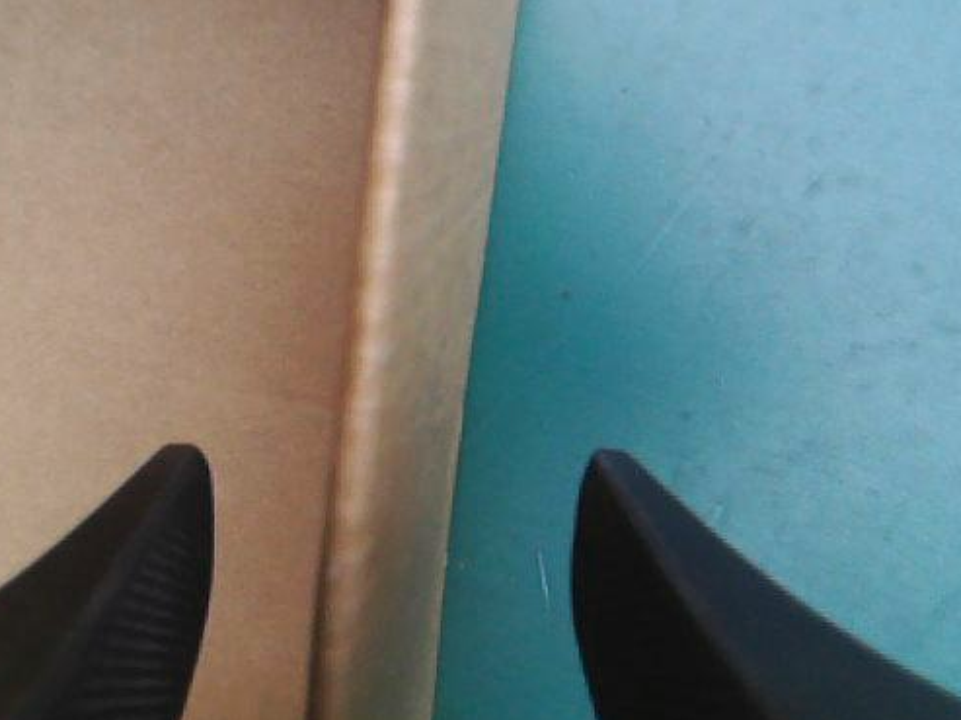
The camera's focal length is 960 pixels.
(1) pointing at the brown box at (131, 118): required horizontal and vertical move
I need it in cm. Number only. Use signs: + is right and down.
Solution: (-5.0, -3.3)
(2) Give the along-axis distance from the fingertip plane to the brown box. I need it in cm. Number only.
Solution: 8.2
